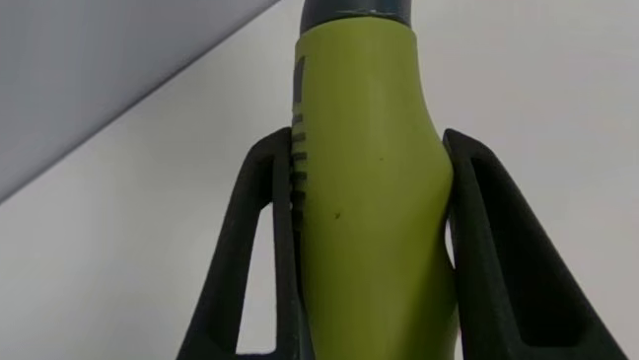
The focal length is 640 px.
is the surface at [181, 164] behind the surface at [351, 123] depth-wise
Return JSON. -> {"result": true}
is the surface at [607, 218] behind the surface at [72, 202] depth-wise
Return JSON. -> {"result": false}
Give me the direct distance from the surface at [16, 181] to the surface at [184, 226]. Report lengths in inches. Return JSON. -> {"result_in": 4.6}
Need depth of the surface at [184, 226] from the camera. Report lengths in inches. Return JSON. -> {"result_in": 14.9}
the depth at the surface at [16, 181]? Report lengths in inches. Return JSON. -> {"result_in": 15.9}
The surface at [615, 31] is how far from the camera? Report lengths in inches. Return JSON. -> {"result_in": 14.7}
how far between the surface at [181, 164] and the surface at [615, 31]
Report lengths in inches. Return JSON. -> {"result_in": 10.7}
